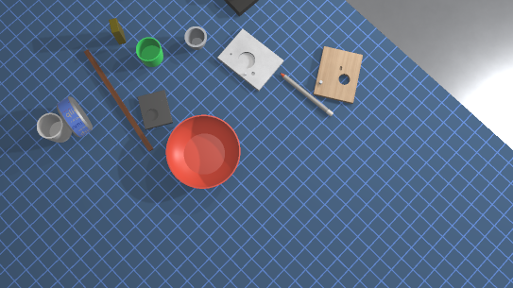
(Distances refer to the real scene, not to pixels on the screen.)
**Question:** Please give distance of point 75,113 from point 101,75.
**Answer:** About 5.2 inches

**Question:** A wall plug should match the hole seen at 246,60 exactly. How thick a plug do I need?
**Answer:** About 1.5 inches

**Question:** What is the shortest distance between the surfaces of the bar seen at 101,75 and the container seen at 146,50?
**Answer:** About 3.3 inches

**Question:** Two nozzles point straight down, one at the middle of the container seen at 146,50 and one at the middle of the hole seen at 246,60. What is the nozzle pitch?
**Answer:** About 8.3 inches

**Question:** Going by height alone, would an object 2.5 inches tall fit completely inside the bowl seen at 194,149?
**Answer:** Nope

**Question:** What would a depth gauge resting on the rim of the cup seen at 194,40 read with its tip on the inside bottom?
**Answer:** About 1.4 inches

